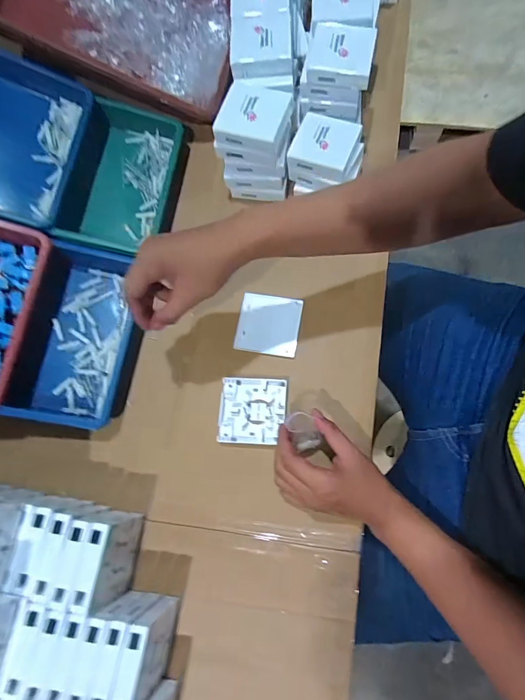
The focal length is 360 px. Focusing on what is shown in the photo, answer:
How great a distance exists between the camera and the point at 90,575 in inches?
14.46

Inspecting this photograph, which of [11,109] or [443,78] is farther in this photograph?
[443,78]

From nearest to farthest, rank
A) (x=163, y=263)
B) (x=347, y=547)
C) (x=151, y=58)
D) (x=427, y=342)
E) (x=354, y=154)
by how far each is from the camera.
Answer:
(x=163, y=263), (x=347, y=547), (x=427, y=342), (x=354, y=154), (x=151, y=58)

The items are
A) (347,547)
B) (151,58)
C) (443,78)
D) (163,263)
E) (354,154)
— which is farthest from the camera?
(443,78)

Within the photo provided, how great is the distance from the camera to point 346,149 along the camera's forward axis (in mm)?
519

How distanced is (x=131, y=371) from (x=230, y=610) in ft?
1.101

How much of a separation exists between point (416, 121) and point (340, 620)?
1.618 m

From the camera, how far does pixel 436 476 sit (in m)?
0.399

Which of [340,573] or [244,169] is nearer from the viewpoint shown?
[340,573]

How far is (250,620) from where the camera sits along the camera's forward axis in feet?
1.358

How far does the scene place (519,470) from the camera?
296 millimetres

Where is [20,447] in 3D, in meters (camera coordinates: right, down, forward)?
(-0.313, 0.132, 0.494)

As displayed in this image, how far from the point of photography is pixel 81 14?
60.5 cm

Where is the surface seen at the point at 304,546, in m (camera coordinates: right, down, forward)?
(0.054, 0.248, 0.424)

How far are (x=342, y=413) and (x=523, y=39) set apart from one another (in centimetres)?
176.6

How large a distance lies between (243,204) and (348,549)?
1.715 ft

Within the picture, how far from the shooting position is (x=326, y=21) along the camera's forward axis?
527 millimetres

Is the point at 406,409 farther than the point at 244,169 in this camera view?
No

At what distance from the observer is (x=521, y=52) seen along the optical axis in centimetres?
135.2

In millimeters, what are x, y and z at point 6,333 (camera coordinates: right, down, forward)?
(-319, -15, 492)

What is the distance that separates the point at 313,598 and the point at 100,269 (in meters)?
0.527

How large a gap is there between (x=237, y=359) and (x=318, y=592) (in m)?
0.313

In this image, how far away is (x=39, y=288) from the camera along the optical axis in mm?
522
